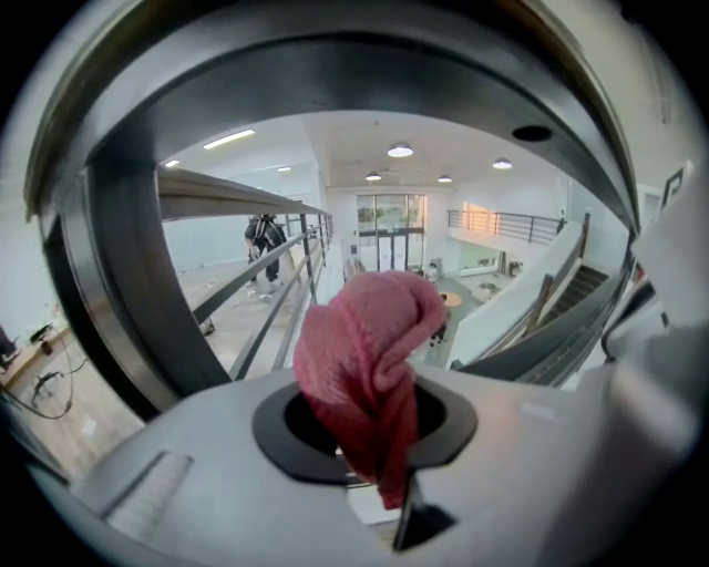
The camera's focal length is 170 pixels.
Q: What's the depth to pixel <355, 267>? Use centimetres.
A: 774.6 centimetres from the camera.
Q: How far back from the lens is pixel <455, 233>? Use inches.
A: Maybe 289.2 inches.
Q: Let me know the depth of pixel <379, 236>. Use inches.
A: Close to 316.2 inches.
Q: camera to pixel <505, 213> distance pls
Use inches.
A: Roughly 176.6 inches.
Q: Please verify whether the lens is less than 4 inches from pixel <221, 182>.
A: No
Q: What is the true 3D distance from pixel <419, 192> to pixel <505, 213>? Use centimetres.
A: Approximately 407.0 centimetres.
